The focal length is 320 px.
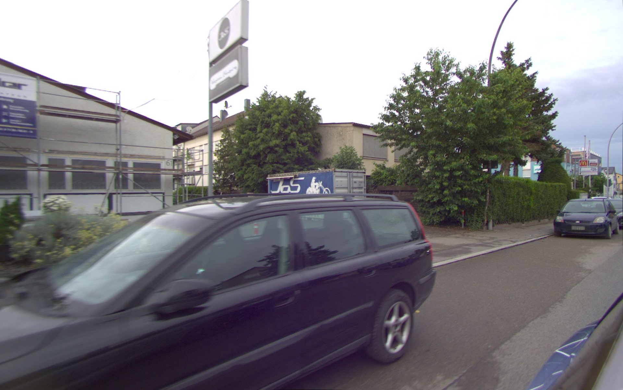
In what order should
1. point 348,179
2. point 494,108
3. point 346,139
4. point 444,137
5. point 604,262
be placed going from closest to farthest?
point 604,262
point 494,108
point 444,137
point 348,179
point 346,139

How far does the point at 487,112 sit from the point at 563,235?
581 centimetres

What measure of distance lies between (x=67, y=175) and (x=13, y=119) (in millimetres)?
2560

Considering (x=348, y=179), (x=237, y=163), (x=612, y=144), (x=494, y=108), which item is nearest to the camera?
(x=494, y=108)

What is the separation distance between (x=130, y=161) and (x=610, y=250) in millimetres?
17184

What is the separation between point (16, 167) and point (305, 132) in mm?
15394

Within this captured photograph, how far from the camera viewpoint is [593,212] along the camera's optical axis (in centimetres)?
1213

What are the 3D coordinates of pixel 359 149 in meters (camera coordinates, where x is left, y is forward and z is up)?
(-3.61, 22.35, 2.79)

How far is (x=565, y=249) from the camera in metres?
9.10

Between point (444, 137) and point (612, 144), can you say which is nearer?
point (444, 137)

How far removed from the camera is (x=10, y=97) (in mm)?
10832

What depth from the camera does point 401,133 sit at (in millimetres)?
13991

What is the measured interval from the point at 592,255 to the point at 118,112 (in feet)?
55.1

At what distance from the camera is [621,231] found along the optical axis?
1330 cm

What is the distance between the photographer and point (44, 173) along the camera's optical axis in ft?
40.3

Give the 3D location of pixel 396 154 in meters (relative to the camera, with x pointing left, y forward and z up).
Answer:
(-6.98, 25.28, 2.76)

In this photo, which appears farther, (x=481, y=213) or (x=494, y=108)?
(x=481, y=213)

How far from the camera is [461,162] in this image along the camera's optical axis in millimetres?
12471

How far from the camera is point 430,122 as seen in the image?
45.7 ft

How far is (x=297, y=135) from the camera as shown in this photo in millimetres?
23030

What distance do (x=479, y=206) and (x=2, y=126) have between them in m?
17.7

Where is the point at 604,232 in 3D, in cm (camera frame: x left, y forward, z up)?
(-1065, 1157, -141)

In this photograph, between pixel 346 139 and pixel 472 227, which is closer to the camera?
pixel 472 227
